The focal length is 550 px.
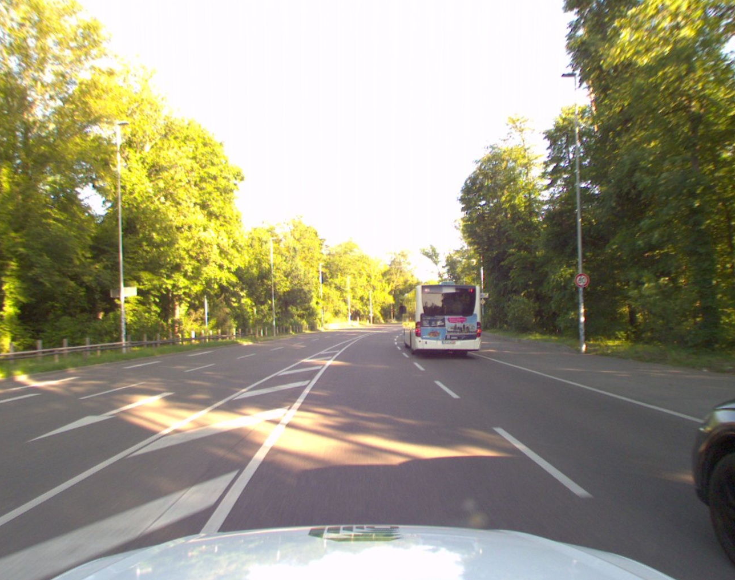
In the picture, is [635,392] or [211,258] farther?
[211,258]

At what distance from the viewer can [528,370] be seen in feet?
55.2

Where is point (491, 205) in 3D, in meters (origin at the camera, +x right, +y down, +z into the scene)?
(10.55, -7.12, 48.48)

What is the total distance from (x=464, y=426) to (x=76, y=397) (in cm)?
871

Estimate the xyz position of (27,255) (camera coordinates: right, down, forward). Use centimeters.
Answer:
(-1495, -149, 2378)

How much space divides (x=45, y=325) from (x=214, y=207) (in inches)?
538

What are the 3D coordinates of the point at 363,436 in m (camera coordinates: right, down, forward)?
(-0.07, 1.97, 7.43)

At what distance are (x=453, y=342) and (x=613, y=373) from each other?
6072mm

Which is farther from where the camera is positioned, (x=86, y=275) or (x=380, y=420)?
(x=86, y=275)

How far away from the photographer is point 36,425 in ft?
28.3

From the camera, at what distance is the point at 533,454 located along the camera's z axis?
252 inches

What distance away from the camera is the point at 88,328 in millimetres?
32724

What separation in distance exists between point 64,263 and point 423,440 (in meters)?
24.0

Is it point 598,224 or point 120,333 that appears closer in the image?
point 598,224

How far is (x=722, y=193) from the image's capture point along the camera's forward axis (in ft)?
76.1

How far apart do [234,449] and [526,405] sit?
18.4 feet

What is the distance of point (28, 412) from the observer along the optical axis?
9905 millimetres

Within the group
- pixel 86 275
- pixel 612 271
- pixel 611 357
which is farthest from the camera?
pixel 612 271

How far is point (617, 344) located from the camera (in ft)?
91.8

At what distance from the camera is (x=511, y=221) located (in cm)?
4514

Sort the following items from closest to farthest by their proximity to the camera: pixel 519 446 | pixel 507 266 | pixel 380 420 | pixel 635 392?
pixel 519 446, pixel 380 420, pixel 635 392, pixel 507 266

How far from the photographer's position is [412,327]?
23408mm

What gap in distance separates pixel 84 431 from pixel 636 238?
2275 centimetres
